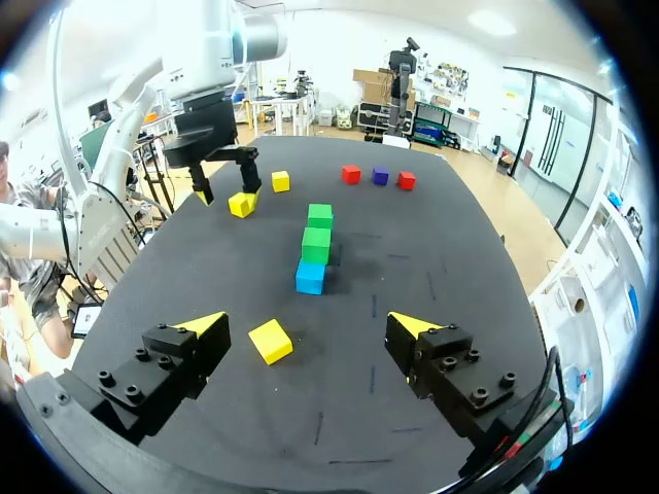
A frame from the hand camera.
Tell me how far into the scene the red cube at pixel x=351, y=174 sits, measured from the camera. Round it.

44cm

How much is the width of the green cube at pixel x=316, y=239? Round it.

3cm

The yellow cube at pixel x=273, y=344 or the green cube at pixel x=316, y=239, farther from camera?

the green cube

